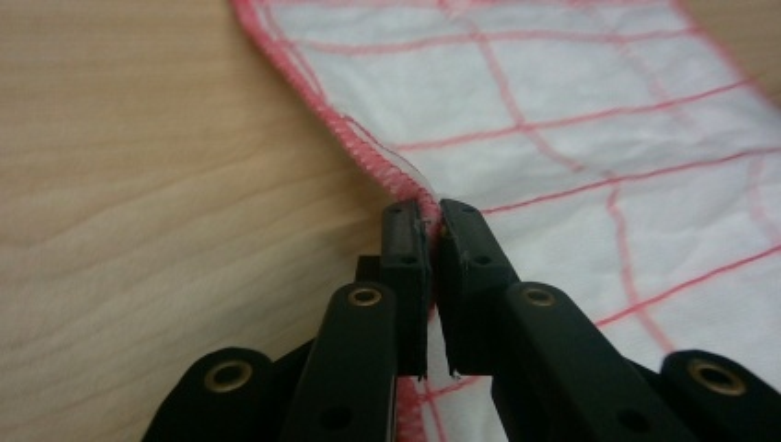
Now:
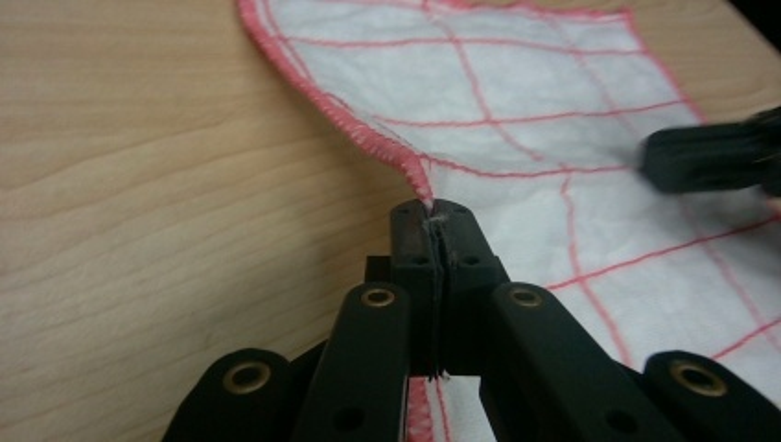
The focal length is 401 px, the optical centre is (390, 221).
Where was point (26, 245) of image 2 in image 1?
[49, 303]
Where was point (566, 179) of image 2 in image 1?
[613, 190]
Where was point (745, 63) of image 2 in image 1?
out of view
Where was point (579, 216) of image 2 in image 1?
[636, 231]
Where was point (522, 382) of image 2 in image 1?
on the gripper
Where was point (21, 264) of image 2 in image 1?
[43, 324]
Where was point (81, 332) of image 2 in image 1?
[106, 396]
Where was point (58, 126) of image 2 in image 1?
[79, 171]
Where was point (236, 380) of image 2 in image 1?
on the gripper
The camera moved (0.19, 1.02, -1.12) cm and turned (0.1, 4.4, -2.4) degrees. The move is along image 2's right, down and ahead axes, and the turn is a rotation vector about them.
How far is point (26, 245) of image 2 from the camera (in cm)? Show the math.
Same point in image 1: (49, 303)
Lens distortion: small
Corrected for the turn = (49, 303) rotated by (-0.1, -4.4, 2.4) degrees = (-12, 294)
Parallax in y = 294 − 245 = 49 px
Pixels from centre = 294 − 221 = 73 px
Depth = (focal length × move down − pixels from centre × move ahead) ÷ parallax = (401 × 1.02 − 73 × (-1.12)) ÷ 49 = (409.02 − (-81.76)) ÷ 49 = 490.78 ÷ 49 = 10.0 cm
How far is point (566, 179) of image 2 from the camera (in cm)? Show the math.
Same point in image 1: (613, 190)
Lens distortion: small
Corrected for the turn = (613, 190) rotated by (-0.1, -4.4, 2.4) degrees = (575, 200)
Parallax in y = 200 − 179 = 21 px
Pixels from centre = 200 − 221 = -21 px
Depth = (focal length × move down − pixels from centre × move ahead) ÷ parallax = (401 × 1.02 − (-21) × (-1.12)) ÷ 21 = (409.02 − 23.52) ÷ 21 = 385.5 ÷ 21 = 18.4 cm
